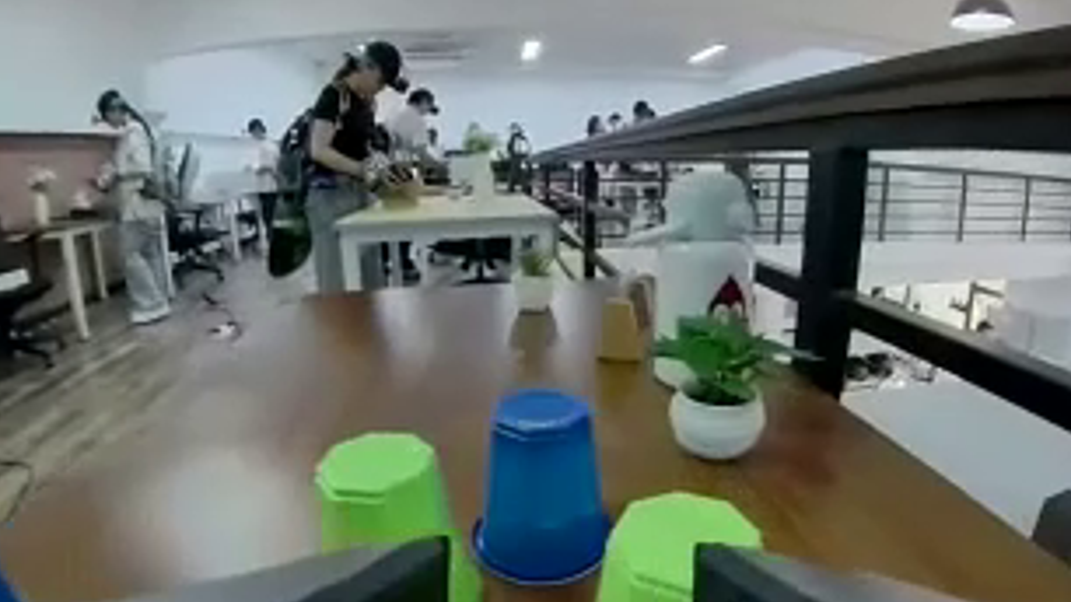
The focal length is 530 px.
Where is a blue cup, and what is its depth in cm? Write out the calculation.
Location: (547, 526)
Edges: (487, 479), (601, 498)
Span in the image = √((601 - 487)² + (498 - 479)²) = 116 px
Actual span ≈ 5.5 cm
Depth = focal length · actual span / span in the image = 530 · 5.5 / 116 = 25.1 cm
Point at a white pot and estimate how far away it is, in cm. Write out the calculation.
Location: (719, 432)
Edges: (672, 424), (762, 432)
Span in the image = √((762 - 672)² + (432 - 424)²) = 90 px
Actual span ≈ 5.9 cm
Depth = focal length · actual span / span in the image = 530 · 5.9 / 90 = 34.7 cm
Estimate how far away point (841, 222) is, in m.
0.52
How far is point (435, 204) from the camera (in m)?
2.29
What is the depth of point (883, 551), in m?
0.23
